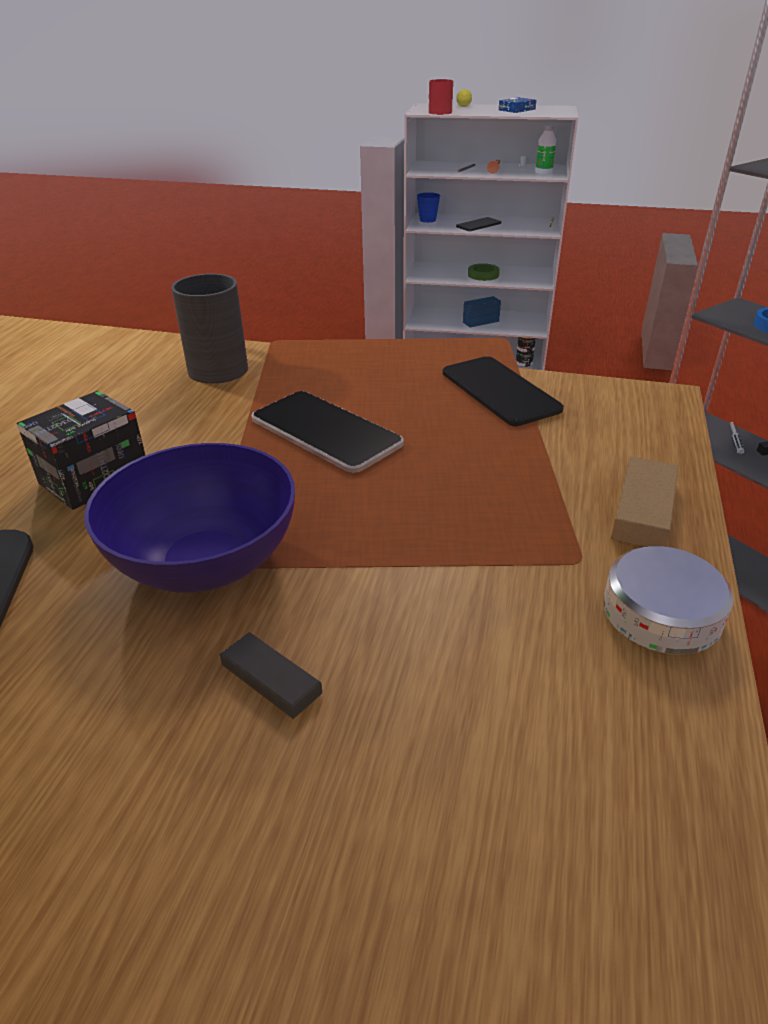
(1) From the viewpoint of this shot, is the phone @ x=328, y=431 under 30cm away? Reply YES or NO.
Solution: NO
(2) please estimate depth for the box @ x=80, y=445
Roughly is fine.
Solution: about 63cm
(3) Pixel x=363, y=377 is how far from the bowl @ x=192, y=515? Roughly is fine.
Solution: about 31cm
(4) The bowl @ x=192, y=515 — depth? Roughly is fine.
Solution: about 62cm
(5) Pixel x=284, y=667 — depth? Roughly is fine.
Solution: about 48cm
